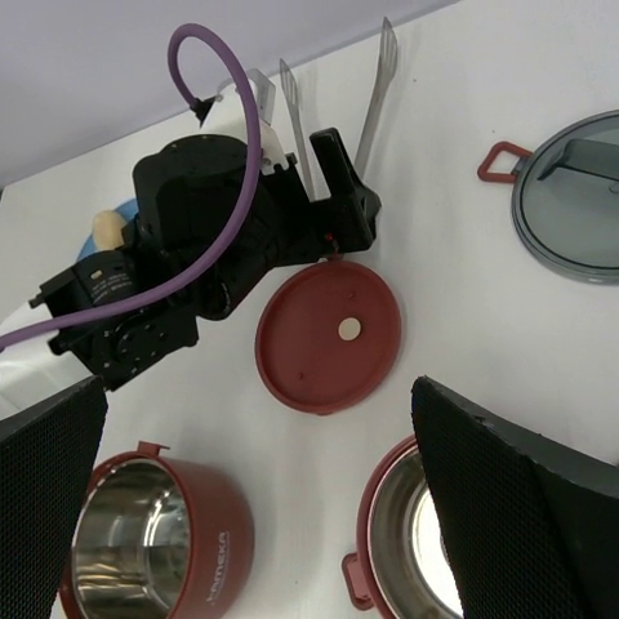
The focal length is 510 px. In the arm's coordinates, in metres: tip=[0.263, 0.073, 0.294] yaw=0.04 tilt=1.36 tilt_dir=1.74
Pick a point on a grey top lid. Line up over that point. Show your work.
Grey top lid: at (604, 194)
Spot straight below the gripper: (457, 489)
Error right in the image ≈ 0.144 m
Error up in the image ≈ 0.202 m
Image right, in the arm's axes = (cos(yaw), sin(yaw)) = (cos(0.04), sin(0.04)) = (0.999, 0.040)
Image up, in the arm's axes = (-sin(yaw), cos(yaw)) = (-0.040, 0.999)
Move = error right · image right + error up · image up = 0.144 · (0.999, 0.040) + 0.202 · (-0.040, 0.999) = (0.136, 0.208) m
Goal = tip + move = (0.263, 0.073) + (0.136, 0.208) = (0.399, 0.281) m
Length of the move = √(0.136² + 0.208²) = 0.249 m
Lined up before the move (within 0.02 m)? 0.249 ≥ 0.02, so no
